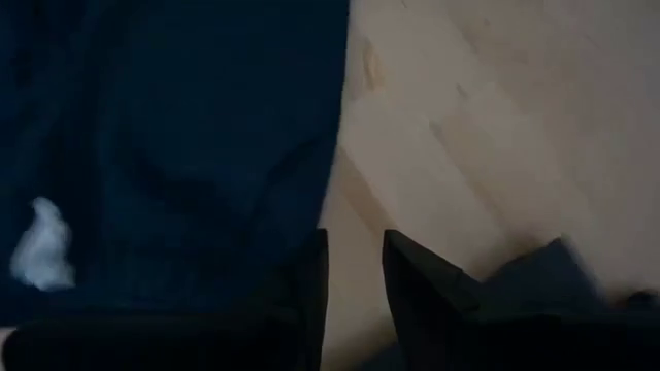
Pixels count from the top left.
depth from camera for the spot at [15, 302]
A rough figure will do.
19cm
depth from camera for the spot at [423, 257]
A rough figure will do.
8cm
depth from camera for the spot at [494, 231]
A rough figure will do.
18cm
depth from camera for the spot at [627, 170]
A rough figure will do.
18cm
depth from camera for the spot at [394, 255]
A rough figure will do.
9cm
